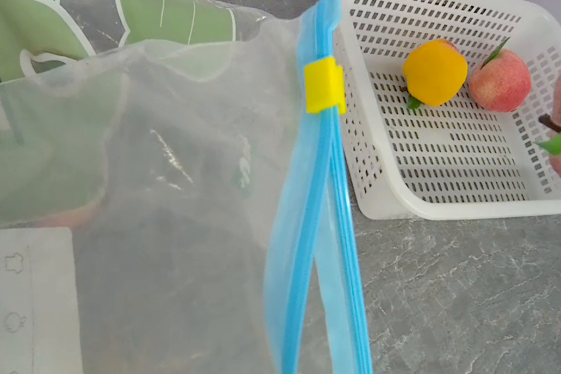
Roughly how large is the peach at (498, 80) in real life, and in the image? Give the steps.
Real size ≈ 6.7 cm
Endpoints: (482, 63), (520, 104)
Size in the image = sqrt((520 - 482)^2 + (104 - 63)^2) = 56 px
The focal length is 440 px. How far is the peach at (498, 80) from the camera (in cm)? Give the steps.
Depth = focal length * real size / size in the image = 440 * 6.7 / 56 = 52.6 cm
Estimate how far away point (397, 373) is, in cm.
39.4
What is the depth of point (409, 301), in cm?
43.1
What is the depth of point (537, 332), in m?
0.477
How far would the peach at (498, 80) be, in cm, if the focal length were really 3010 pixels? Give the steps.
Depth = focal length * real size / size in the image = 3010 * 6.7 / 56 = 360.1 cm
